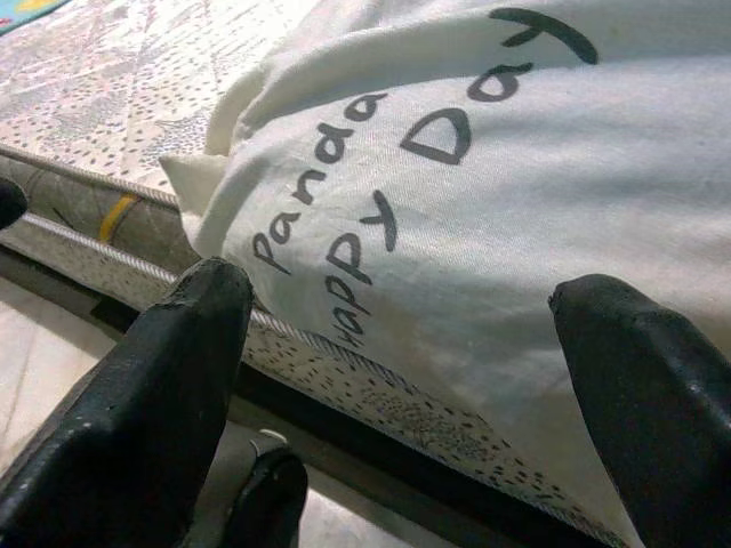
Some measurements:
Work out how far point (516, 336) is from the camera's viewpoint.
12.7 centimeters
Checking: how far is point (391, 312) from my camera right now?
15.6 centimeters
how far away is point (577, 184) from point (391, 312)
6.9 centimeters
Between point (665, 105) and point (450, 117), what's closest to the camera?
point (665, 105)
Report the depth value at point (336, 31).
20.5 centimeters
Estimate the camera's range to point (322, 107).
18.5 centimeters
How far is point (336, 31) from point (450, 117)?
9.2 centimeters
